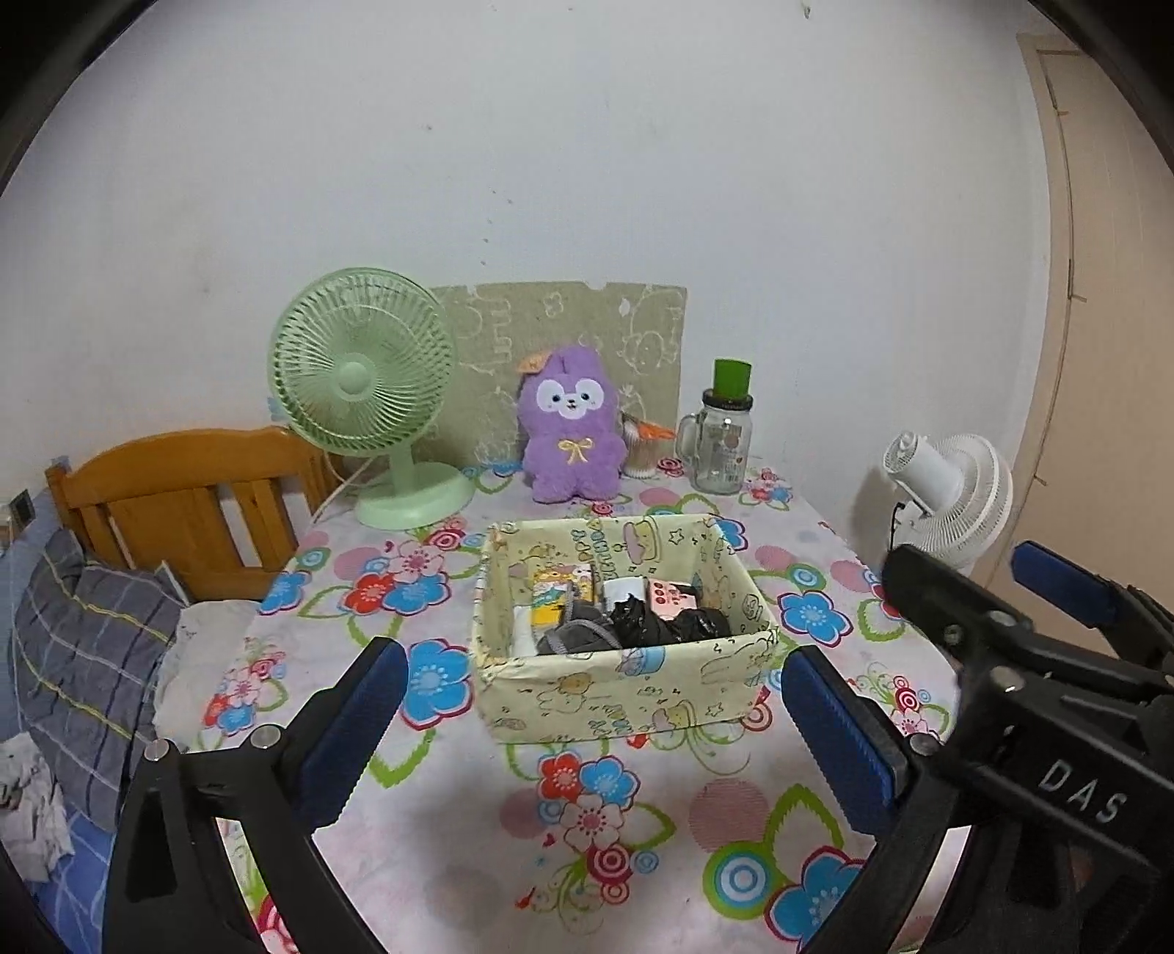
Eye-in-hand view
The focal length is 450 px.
Moving straight at a fixed speed, which of the green desk fan or the purple plush rabbit would take the camera fewer seconds to touch? Answer in JSON. Answer: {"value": "the green desk fan"}
Trimming one side off the image so that the green desk fan is cut out, which side goes, the right or left? Answer in JSON. Answer: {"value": "left"}
Where would the green desk fan land, bottom or top, once the image is given a quarter-turn counterclockwise? Answer in JSON. Answer: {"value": "bottom"}
Which of the green desk fan or the purple plush rabbit could the wrist camera touch with a shorter straight move? Answer in JSON. Answer: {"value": "the green desk fan"}
